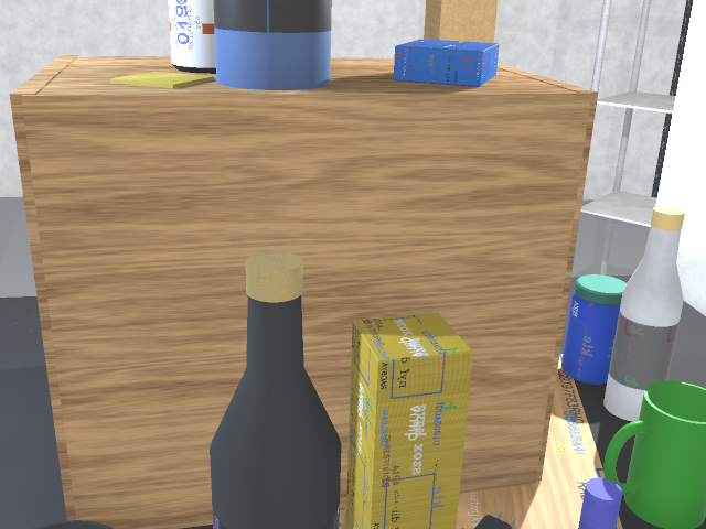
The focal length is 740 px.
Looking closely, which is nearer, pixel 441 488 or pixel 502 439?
pixel 441 488

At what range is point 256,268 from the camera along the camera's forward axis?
0.381 metres

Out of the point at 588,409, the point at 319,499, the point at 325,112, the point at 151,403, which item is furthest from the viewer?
the point at 588,409

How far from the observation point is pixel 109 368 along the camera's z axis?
22.28 inches

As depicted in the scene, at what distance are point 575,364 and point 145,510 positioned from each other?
20.19 inches

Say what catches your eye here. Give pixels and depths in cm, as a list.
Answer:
- mug (665, 456): 63.0 cm
- box (446, 62): 58.9 cm
- bottle (646, 319): 76.6 cm

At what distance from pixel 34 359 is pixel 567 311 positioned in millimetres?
717

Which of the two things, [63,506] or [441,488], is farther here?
[63,506]

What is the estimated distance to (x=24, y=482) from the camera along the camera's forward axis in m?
0.684

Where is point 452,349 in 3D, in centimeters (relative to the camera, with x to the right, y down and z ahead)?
(6.9, 5.9, 51.4)

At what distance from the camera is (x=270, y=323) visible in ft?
1.273

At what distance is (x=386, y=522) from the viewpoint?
0.548 meters

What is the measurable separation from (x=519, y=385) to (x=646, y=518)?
0.535 ft

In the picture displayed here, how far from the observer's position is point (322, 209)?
55.8cm

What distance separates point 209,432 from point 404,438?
173mm

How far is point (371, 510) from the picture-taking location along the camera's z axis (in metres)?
0.541

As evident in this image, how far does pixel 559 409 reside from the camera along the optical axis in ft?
2.712

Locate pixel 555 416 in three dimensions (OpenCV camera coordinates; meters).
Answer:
(0.221, 0.166, 0.814)
